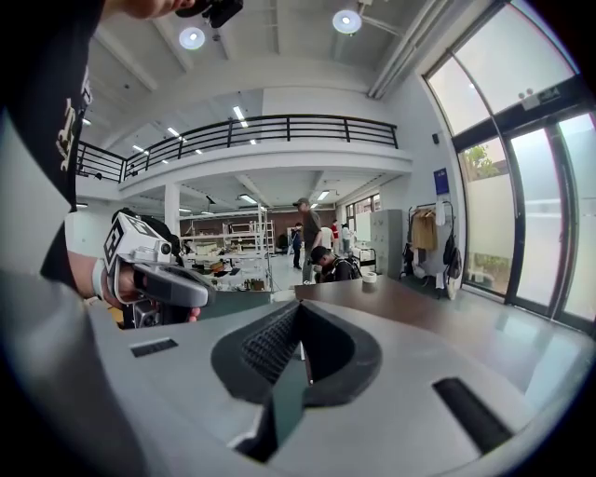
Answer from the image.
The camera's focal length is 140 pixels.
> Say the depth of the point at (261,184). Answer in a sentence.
The estimated depth of the point at (261,184) from the camera is 4.20 m.
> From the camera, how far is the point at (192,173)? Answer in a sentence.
In camera coordinates, the point at (192,173) has a depth of 2.30 m.
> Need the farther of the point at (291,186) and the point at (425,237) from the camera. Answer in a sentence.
In this photo, of the point at (291,186) and the point at (425,237), the more distant one is the point at (291,186).
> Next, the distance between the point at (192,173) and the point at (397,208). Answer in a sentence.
A straight line from the point at (192,173) to the point at (397,208) would be 4.84 m long.
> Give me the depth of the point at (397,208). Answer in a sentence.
In camera coordinates, the point at (397,208) has a depth of 3.25 m.
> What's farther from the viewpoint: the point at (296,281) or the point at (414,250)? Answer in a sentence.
Seen from the camera, of the point at (296,281) and the point at (414,250) the further one is the point at (296,281).
